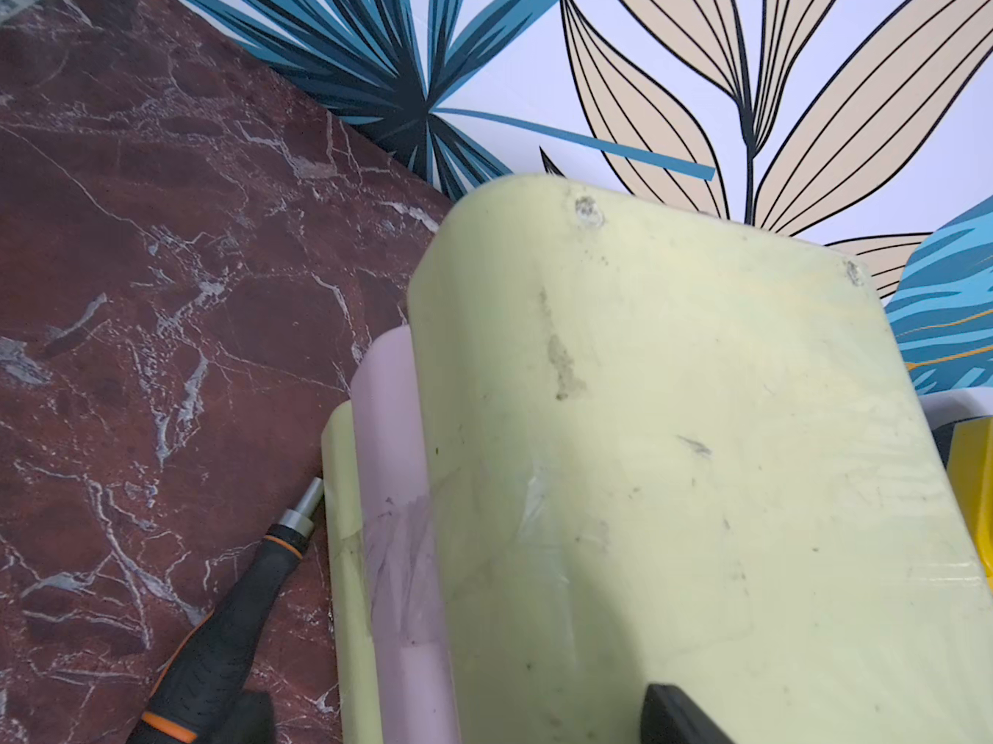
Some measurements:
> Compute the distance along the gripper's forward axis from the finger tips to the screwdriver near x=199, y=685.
9.2 centimeters
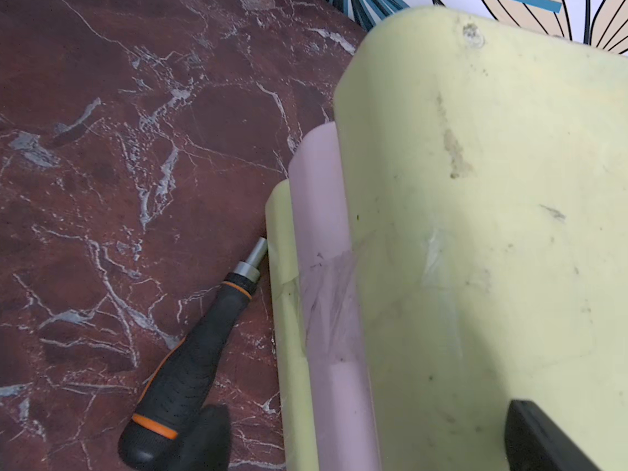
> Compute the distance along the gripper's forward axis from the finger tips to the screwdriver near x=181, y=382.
10.0 centimeters
